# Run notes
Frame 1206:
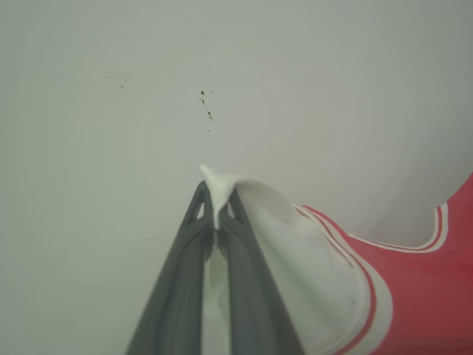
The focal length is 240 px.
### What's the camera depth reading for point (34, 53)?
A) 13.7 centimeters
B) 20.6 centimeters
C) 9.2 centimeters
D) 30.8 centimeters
D

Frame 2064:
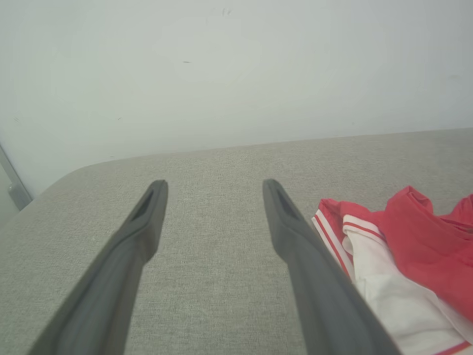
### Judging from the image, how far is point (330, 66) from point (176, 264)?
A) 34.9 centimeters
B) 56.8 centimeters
B

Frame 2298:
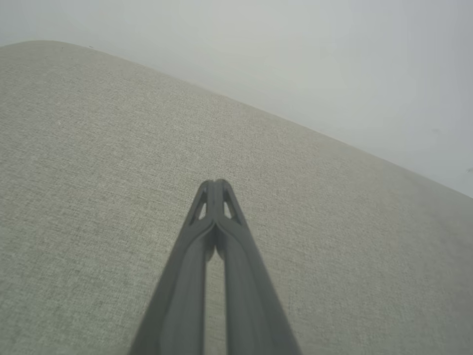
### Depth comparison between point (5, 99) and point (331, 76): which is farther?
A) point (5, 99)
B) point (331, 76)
B

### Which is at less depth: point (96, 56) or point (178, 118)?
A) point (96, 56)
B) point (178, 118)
B

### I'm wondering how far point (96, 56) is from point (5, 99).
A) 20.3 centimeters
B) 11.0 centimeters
A

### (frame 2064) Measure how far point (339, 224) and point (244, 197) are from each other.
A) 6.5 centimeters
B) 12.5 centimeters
B

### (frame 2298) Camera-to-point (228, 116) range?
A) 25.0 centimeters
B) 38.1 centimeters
B

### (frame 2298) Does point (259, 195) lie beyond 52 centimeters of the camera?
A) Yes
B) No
B

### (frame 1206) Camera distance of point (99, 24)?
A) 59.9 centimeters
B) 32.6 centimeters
B

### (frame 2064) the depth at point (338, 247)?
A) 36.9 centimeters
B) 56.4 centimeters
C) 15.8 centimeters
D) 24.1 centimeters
D

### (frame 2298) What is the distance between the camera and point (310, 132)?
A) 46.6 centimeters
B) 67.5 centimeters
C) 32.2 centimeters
A

